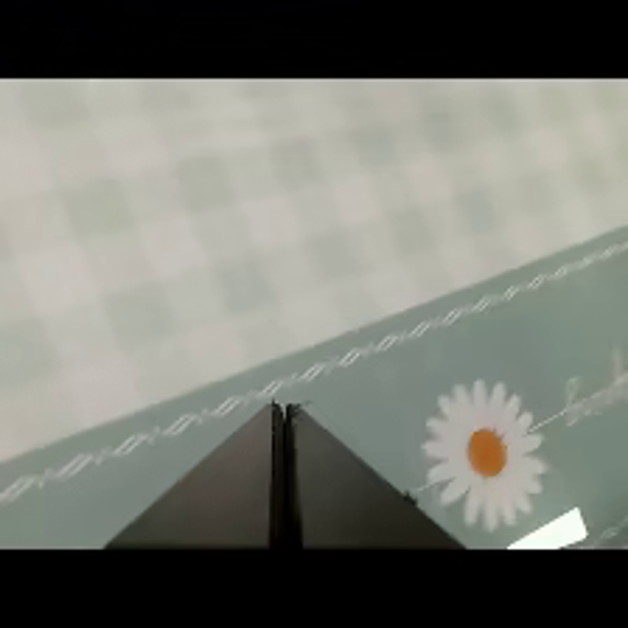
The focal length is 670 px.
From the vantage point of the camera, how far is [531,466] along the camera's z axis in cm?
53.4

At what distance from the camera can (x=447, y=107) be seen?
55.2 centimetres

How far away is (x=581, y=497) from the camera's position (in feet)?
1.807

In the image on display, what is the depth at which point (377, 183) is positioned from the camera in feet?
1.676

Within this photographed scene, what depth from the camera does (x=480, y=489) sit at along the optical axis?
0.509m

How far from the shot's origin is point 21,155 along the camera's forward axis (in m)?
0.408

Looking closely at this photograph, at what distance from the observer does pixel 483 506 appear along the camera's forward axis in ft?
1.667
